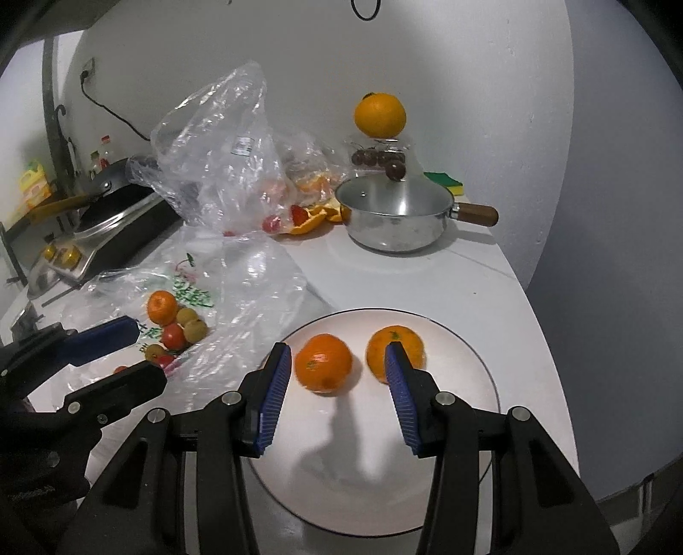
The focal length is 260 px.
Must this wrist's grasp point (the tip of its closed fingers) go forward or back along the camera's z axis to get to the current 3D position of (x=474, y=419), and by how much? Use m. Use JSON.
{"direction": "back", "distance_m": 0.065}

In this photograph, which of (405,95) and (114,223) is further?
(405,95)

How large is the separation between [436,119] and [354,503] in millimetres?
643

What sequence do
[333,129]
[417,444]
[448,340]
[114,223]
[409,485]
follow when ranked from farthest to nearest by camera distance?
[333,129], [114,223], [448,340], [409,485], [417,444]

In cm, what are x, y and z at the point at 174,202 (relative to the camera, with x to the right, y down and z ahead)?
(-30.2, -14.3, 40.8)

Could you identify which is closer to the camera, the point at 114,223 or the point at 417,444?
the point at 417,444

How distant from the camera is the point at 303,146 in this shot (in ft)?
1.392

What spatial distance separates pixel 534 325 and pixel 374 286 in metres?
0.192

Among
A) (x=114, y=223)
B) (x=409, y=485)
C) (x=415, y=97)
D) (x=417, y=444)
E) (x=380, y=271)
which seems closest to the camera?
(x=417, y=444)

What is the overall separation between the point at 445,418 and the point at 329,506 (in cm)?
11.4

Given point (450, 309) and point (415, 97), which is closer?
point (450, 309)

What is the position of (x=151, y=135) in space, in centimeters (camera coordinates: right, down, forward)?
(-25.9, -20.2, 25.9)

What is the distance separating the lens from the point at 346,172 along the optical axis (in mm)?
449

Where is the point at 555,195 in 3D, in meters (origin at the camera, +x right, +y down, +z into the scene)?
(0.588, -0.227, 0.500)

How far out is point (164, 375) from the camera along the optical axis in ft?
0.323

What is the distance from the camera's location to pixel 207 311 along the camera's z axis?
0.275 metres

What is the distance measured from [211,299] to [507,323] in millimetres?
337

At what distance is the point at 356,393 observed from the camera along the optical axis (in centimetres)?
18.8

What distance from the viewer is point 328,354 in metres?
0.174

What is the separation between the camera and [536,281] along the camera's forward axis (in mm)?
428

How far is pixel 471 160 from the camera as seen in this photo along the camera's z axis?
0.515 meters

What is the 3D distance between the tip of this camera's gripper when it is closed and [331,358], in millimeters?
47

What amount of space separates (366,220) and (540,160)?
542 mm

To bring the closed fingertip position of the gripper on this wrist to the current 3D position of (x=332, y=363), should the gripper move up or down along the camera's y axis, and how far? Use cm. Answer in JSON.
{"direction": "down", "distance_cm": 2.0}

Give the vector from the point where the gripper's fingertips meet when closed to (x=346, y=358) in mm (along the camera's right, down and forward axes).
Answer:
(6, 18, 48)

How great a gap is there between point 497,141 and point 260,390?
66.3 centimetres

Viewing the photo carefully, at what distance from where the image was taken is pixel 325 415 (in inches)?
6.94
